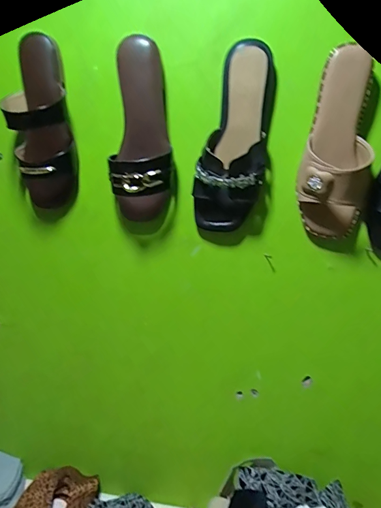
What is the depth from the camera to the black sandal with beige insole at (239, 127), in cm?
49.9
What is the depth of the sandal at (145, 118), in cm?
50.9
